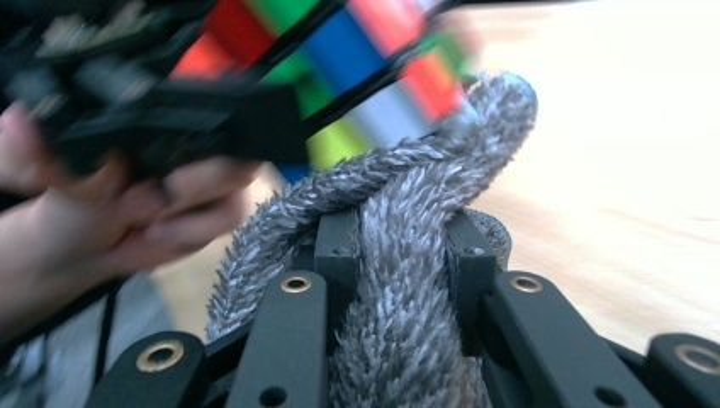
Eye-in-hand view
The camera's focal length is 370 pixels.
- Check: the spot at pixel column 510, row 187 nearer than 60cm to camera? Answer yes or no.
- yes
